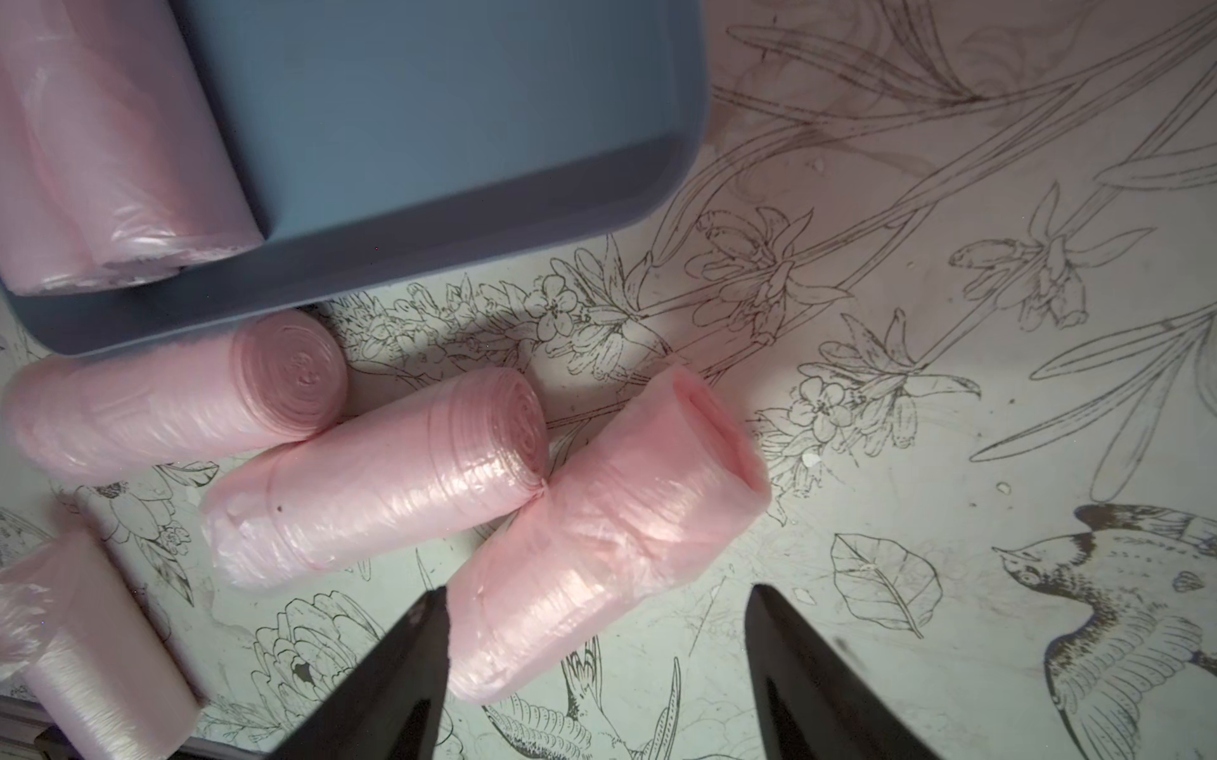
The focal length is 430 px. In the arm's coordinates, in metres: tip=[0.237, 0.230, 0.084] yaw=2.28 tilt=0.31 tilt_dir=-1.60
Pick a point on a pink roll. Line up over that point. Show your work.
Pink roll: at (648, 502)
Where the gripper would land: (626, 534)
Error right in the image ≈ 0.006 m
Error up in the image ≈ 0.009 m
Image right, in the arm's axes = (cos(yaw), sin(yaw)) = (cos(2.28), sin(2.28)) = (-0.651, 0.759)
Image up, in the arm's axes = (-sin(yaw), cos(yaw)) = (-0.759, -0.651)
Move = error right * image right + error up * image up = 0.006 * (-0.651, 0.759) + 0.009 * (-0.759, -0.651) = (-0.011, -0.001) m
Target = tip + move = (0.237, 0.230) + (-0.011, -0.001) = (0.226, 0.229) m
Distance to move = sqrt((-0.011)^2 + (-0.001)^2) = 0.011 m
Lined up before the move (within 0.02 m)? 0.011 < 0.02, so yes
